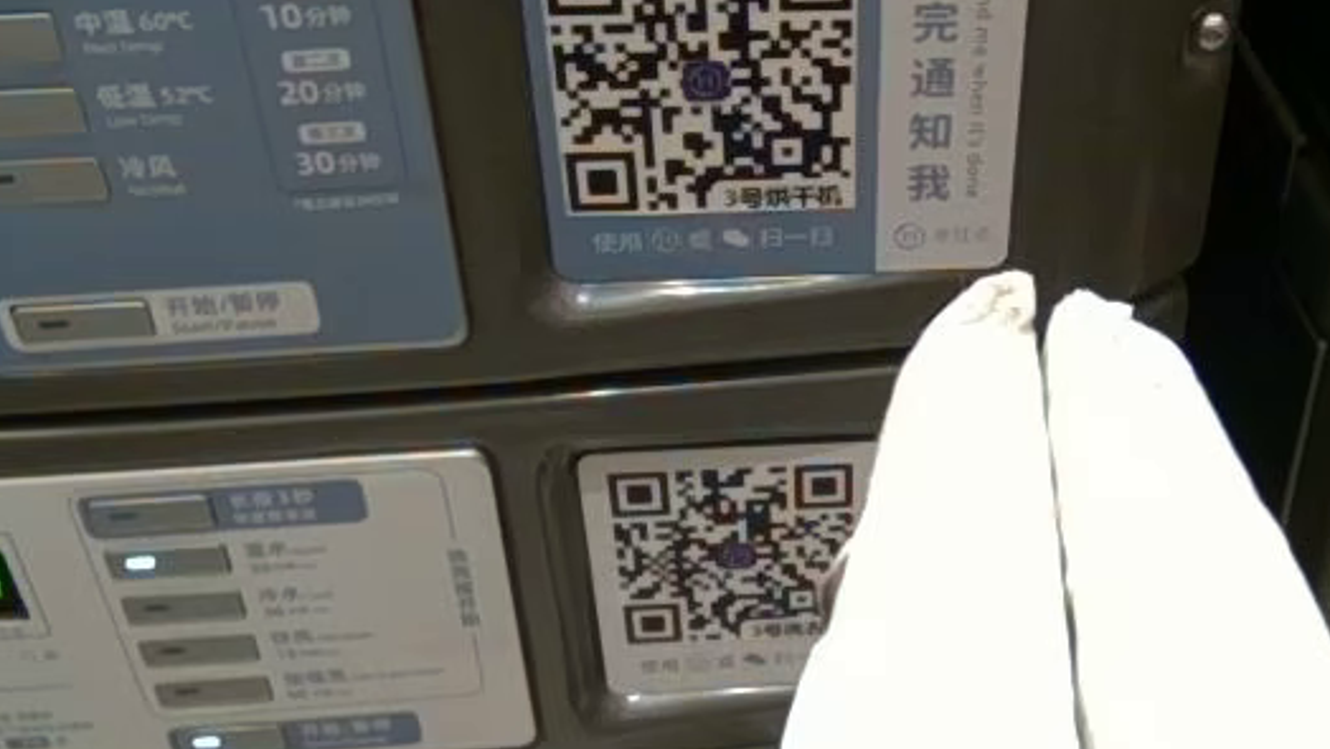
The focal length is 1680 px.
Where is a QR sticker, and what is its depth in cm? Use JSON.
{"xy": [699, 21], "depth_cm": 32.9}
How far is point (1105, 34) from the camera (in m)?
0.346
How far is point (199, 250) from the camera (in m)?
0.342
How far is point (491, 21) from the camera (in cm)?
32.1
